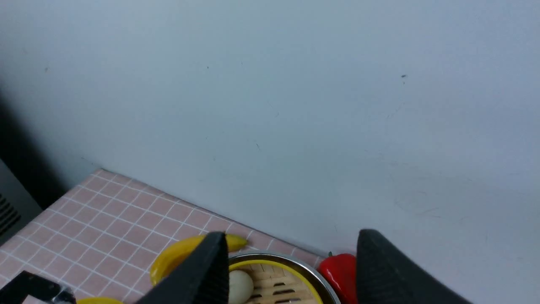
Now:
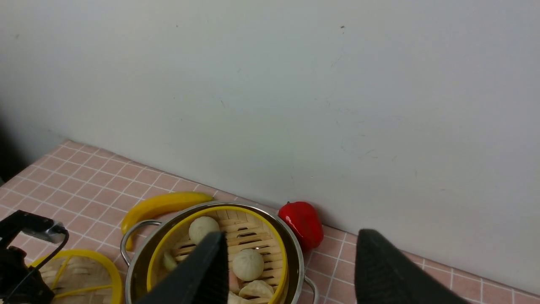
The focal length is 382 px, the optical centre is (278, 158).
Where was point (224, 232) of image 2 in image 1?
[258, 287]
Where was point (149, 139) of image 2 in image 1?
[180, 175]
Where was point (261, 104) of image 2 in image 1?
[300, 151]
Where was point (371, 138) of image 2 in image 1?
[431, 196]
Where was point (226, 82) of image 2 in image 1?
[260, 126]
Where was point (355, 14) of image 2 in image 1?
[418, 62]
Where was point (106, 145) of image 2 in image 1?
[137, 176]
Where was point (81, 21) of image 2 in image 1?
[106, 58]
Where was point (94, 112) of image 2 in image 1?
[124, 145]
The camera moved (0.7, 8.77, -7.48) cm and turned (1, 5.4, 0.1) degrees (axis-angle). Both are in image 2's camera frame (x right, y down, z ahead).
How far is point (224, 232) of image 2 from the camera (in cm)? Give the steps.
Match in image 1: (258, 287)
Lens distortion: small
Corrected for the turn = (258, 287) rotated by (-1, -5.4, -0.1) degrees = (222, 296)
Disparity in y = 296 - 232 = 64 px
Pixels from centre = 296 - 158 = 138 px
Depth = (focal length * move down - pixels from centre * move ahead) / disparity = (382 * 8.77 - 138 * (-7.48)) / 64 = (3350.14 - (-1032.24)) / 64 = 4382.38 / 64 = 68.5 cm
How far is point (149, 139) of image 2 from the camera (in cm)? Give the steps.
Match in image 1: (180, 175)
Lens distortion: small
Corrected for the turn = (180, 175) rotated by (-1, -5.4, -0.1) degrees = (140, 182)
Disparity in y = 182 - 139 = 43 px
Pixels from centre = 182 - 158 = 24 px
Depth = (focal length * move down - pixels from centre * move ahead) / disparity = (382 * 8.77 - 24 * (-7.48)) / 43 = (3350.14 - (-179.52)) / 43 = 3529.66 / 43 = 82.1 cm
